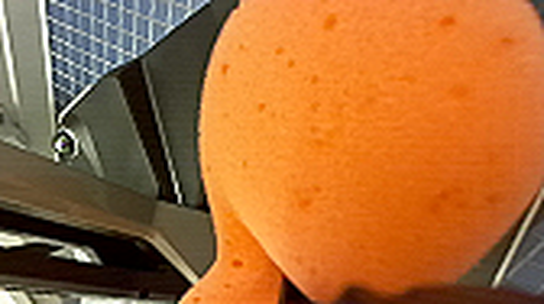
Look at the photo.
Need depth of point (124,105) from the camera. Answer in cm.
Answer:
Roughly 40.9cm.
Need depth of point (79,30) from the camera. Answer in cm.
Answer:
Roughly 78.2cm.
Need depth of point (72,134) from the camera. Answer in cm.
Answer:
Roughly 47.6cm.
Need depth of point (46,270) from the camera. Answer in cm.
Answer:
Roughly 17.6cm.
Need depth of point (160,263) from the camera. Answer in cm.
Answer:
Roughly 24.0cm.
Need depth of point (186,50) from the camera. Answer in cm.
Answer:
Roughly 38.7cm.
